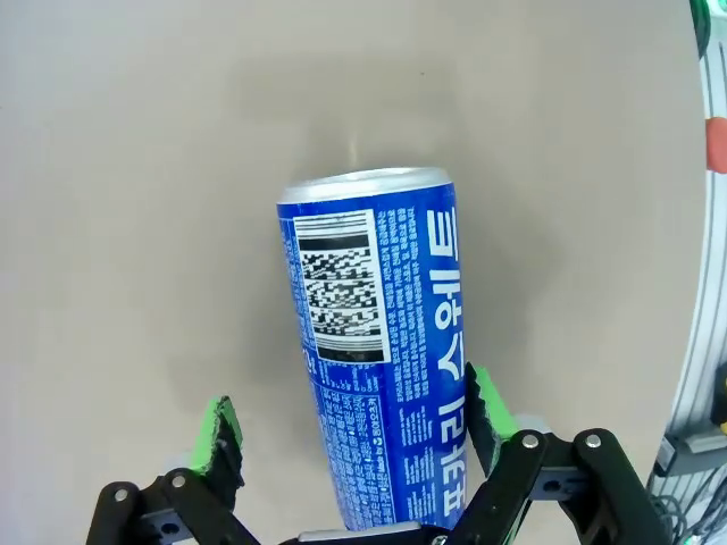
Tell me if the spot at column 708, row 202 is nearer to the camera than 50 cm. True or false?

True

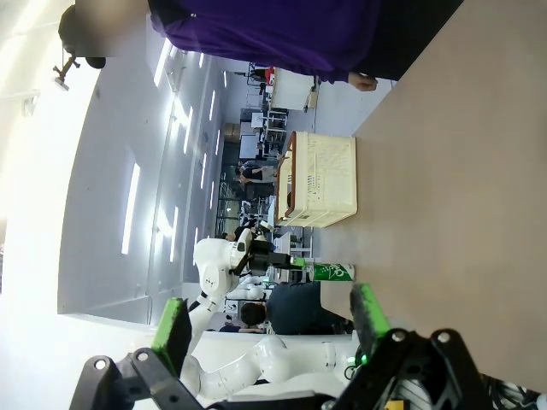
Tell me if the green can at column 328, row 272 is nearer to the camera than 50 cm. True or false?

False

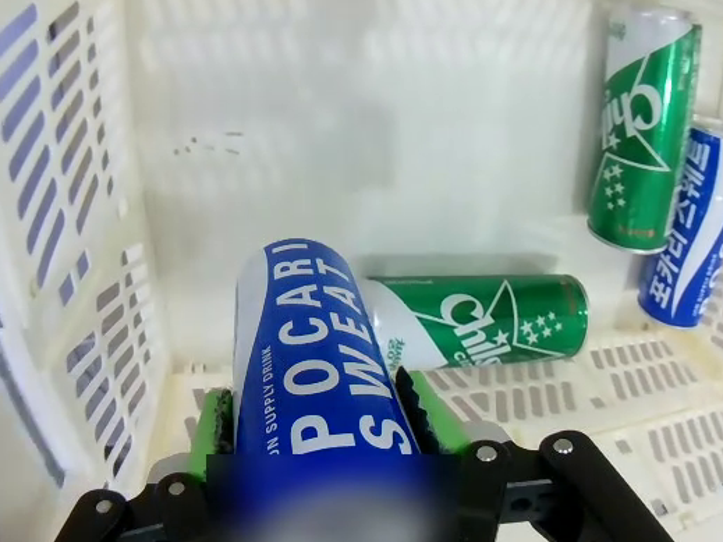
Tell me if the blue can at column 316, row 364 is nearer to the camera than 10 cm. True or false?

False

